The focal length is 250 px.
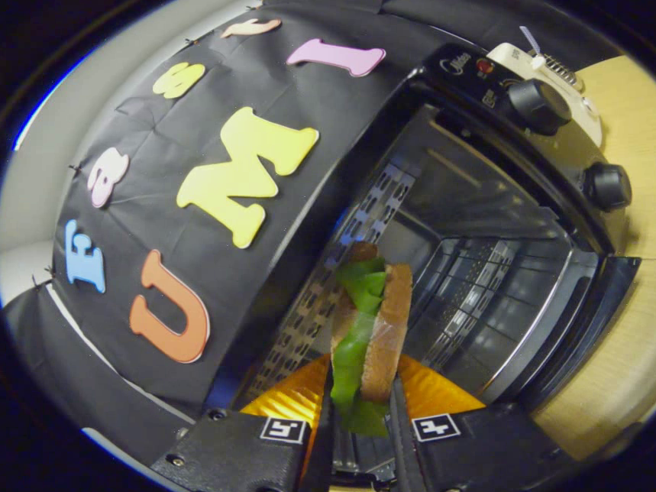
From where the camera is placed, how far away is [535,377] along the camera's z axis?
8.1cm

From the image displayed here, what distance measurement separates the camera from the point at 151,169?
22.64 inches

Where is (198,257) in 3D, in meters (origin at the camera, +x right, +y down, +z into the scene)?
(-0.326, 0.030, 0.556)

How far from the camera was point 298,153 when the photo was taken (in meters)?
0.538

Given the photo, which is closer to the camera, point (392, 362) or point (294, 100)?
point (392, 362)

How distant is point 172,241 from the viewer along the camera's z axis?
55.5 cm

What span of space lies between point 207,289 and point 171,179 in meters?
0.365

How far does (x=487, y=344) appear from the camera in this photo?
0.138m

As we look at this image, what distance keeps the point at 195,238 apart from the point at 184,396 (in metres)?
0.473

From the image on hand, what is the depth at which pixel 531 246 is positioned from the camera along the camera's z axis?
5.63 inches

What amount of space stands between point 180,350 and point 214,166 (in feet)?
1.795

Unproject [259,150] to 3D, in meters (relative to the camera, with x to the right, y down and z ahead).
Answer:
(-0.174, -0.268, 0.548)

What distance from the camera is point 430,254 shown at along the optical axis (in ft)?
1.005

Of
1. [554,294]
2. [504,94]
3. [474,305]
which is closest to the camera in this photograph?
[504,94]

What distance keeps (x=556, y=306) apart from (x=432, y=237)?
0.214m

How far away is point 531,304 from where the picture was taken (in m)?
0.118

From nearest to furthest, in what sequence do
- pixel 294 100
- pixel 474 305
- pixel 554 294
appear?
1. pixel 554 294
2. pixel 474 305
3. pixel 294 100

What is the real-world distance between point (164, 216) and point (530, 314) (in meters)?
0.752

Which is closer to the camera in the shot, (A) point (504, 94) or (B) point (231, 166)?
(A) point (504, 94)

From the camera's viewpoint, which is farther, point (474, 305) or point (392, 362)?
point (474, 305)

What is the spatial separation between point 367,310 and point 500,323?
0.121m

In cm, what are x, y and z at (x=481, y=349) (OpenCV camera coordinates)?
(11.3, 8.8, 14.2)

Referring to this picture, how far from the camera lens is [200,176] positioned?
563mm
